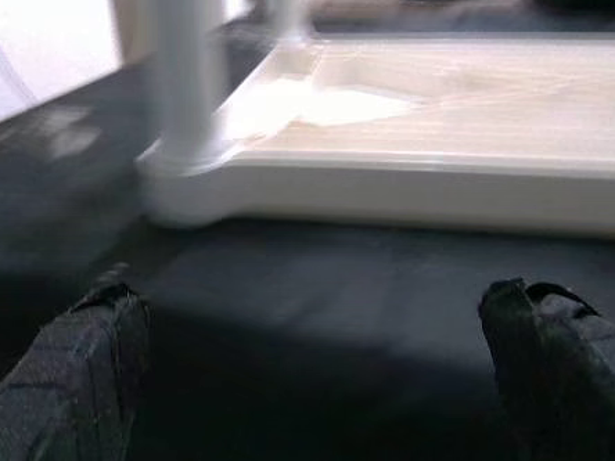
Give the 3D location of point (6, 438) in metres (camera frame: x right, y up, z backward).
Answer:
(-0.033, -0.023, -0.059)

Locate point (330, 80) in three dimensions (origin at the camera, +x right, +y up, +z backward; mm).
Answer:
(18, 123, -467)

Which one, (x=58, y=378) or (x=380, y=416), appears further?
(x=380, y=416)

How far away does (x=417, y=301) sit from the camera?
0.687ft

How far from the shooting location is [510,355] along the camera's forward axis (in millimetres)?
94

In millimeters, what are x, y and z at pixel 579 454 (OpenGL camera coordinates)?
(36, -30, -76)

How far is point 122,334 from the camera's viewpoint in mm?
88

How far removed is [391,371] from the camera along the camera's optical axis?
0.186m

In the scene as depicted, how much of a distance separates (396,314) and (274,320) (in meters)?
0.044

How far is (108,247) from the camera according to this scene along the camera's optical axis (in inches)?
9.61

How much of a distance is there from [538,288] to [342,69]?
405mm

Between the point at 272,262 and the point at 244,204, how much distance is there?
1.95 inches

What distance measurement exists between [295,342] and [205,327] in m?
0.035

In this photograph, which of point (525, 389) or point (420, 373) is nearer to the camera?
point (525, 389)

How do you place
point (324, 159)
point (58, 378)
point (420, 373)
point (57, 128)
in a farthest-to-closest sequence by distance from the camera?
point (57, 128), point (324, 159), point (420, 373), point (58, 378)

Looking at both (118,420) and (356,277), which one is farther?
(356,277)

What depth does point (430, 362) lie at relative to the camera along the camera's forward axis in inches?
7.13

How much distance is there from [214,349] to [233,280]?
0.031 meters

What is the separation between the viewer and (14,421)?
0.061 m

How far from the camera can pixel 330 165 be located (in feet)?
0.862

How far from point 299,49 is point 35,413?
1.581ft

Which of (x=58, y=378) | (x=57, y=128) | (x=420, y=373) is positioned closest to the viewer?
(x=58, y=378)

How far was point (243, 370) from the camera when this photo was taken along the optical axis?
0.202 metres
